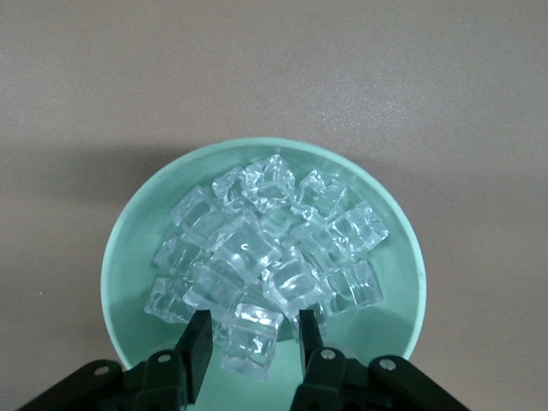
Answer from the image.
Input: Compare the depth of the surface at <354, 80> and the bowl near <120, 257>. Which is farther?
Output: surface at <354, 80>
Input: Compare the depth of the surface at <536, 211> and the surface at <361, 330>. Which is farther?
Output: surface at <536, 211>
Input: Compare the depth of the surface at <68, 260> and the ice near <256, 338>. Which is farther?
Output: surface at <68, 260>
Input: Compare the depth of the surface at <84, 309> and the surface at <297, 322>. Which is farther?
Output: surface at <84, 309>
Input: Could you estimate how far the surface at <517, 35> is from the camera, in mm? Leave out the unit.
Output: 166
